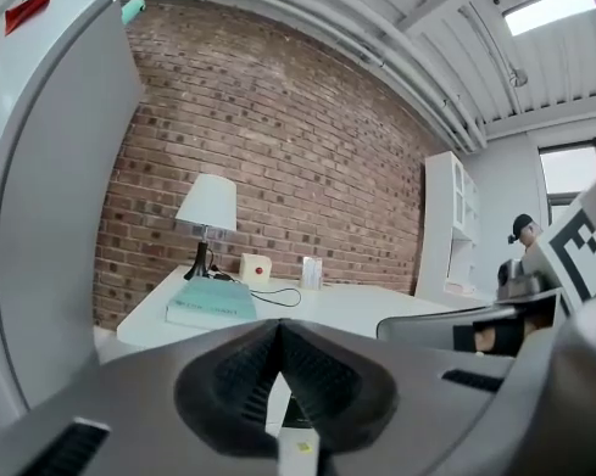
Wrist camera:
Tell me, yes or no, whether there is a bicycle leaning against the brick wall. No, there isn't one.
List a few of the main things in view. lamp, teal book or box, white table, brick wall, white shelves, person in a dark cap, gripper
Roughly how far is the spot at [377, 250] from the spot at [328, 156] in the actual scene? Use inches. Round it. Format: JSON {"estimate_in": 28}
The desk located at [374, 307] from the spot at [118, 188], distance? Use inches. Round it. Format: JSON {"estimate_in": 45}
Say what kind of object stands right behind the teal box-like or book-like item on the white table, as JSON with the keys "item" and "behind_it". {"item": "teal book or box", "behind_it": "table lamp"}
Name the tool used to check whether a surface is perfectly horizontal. A spirit level
